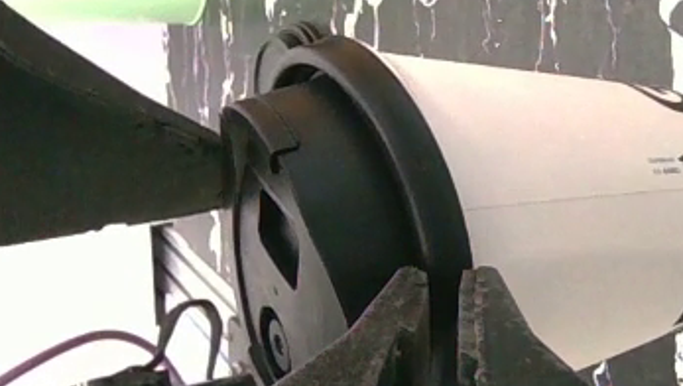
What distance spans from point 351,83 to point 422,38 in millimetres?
207

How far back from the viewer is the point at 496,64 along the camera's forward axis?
1.025 feet

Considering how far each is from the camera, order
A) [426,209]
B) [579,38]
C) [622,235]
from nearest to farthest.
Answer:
[426,209]
[622,235]
[579,38]

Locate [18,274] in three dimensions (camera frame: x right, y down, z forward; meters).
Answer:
(-0.268, 0.069, 0.779)

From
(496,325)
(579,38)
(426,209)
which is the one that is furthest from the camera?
(579,38)

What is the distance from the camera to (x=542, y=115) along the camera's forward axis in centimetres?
17.4

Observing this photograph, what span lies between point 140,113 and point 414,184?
0.213 feet

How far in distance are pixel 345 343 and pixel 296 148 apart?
58mm

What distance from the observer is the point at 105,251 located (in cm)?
80.5

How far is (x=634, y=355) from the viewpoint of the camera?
0.857 ft

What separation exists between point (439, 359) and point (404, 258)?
19mm

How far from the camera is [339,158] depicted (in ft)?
0.511

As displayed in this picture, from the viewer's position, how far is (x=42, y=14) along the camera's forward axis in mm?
602

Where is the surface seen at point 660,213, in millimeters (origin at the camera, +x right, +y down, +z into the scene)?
(70, 5, 179)

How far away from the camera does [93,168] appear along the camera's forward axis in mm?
189

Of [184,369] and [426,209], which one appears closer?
[426,209]

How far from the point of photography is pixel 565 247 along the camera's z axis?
6.54 inches

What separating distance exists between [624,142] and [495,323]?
86mm

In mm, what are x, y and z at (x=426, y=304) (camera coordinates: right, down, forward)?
(14, 17, 134)

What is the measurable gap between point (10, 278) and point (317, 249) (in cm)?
68.4

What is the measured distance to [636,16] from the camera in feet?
0.803

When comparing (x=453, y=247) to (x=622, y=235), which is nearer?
(x=453, y=247)
